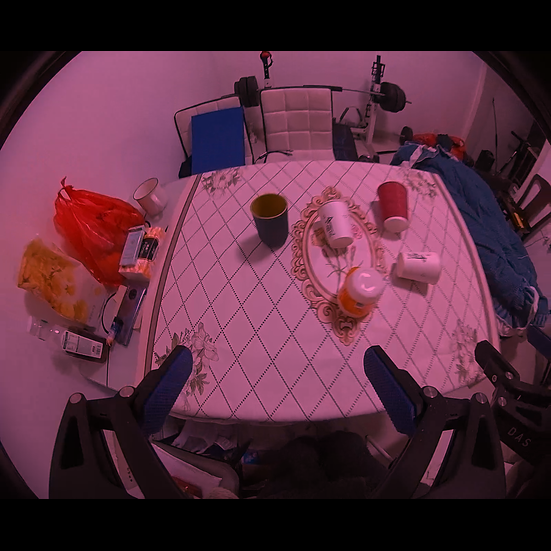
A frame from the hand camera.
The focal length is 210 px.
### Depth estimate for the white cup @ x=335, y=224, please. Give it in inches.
16.4 inches

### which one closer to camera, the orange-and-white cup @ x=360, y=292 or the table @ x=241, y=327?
The orange-and-white cup

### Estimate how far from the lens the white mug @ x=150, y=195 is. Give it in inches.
19.7 inches

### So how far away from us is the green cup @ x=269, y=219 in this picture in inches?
14.9 inches

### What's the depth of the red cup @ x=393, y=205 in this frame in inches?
16.5 inches

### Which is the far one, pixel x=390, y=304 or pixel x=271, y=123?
Pixel x=271, y=123

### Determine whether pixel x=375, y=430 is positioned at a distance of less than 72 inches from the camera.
Yes

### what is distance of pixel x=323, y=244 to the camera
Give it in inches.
18.3 inches

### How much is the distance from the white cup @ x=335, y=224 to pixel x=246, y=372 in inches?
13.5 inches

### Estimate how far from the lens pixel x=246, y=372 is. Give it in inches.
14.7 inches

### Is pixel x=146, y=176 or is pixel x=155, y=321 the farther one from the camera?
Pixel x=146, y=176

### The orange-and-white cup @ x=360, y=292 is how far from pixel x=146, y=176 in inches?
39.3 inches

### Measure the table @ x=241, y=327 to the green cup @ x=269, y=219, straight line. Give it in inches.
8.4 inches

